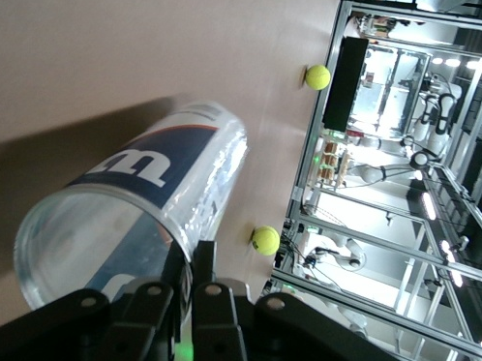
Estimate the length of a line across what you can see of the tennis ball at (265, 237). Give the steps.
Actual span: about 6.7 cm
Opposite edges: (265, 225), (265, 255)
Span in the image = 255 - 225 = 30 px
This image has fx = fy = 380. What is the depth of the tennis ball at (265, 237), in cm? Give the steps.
Distance = focal length * actual span / span in the image = 380 * 6.7 / 30 = 84.9 cm
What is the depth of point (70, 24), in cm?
19.8
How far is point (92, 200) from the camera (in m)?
0.183
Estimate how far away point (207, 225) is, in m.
0.168
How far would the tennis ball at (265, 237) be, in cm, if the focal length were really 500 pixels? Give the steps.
Distance = focal length * actual span / span in the image = 500 * 6.7 / 30 = 111.7 cm
